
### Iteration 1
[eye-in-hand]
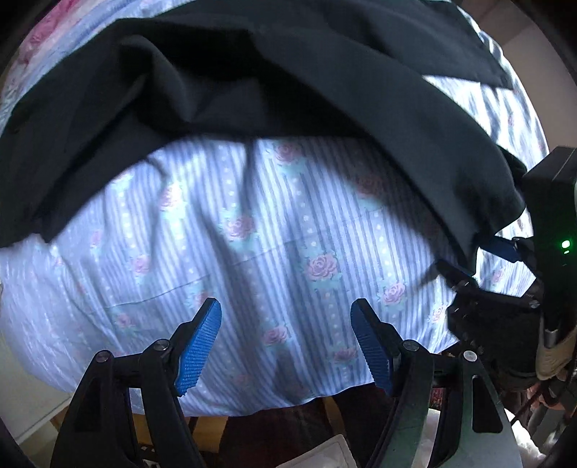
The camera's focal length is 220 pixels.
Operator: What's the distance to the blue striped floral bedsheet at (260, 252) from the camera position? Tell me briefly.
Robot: Around 166 mm.
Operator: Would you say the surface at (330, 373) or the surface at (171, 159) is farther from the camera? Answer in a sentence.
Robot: The surface at (330, 373) is further.
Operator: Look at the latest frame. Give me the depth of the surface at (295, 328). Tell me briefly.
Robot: Maybe 179 mm.
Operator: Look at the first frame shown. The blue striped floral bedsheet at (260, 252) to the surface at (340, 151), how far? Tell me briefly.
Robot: Approximately 100 mm.

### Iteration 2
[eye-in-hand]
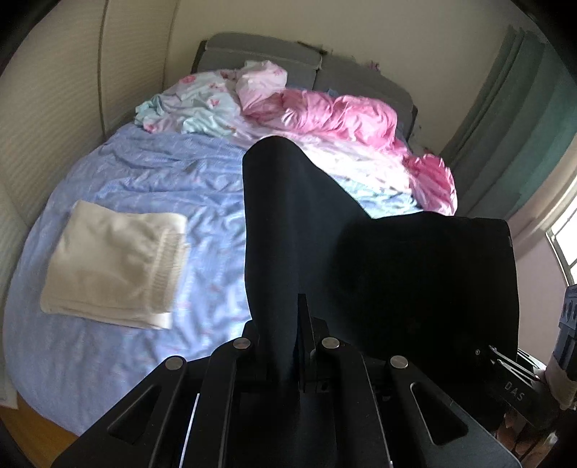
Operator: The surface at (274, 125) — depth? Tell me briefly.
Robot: Estimated at 692 mm.
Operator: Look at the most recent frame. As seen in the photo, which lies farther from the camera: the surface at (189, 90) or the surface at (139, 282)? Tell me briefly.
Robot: Looks like the surface at (189, 90).
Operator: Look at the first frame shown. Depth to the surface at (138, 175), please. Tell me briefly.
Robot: About 163 mm from the camera.
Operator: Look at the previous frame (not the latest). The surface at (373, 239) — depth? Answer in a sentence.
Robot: The depth is 166 mm.
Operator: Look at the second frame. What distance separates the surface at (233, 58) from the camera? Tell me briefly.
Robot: Roughly 1166 mm.
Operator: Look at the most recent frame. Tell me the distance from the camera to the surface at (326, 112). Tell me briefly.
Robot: Maybe 705 mm.
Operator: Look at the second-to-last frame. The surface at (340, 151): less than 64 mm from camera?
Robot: No.
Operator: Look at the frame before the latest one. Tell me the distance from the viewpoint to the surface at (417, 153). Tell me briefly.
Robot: Roughly 145 mm from the viewpoint.
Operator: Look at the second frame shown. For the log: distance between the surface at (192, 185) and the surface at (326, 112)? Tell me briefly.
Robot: roughly 555 mm
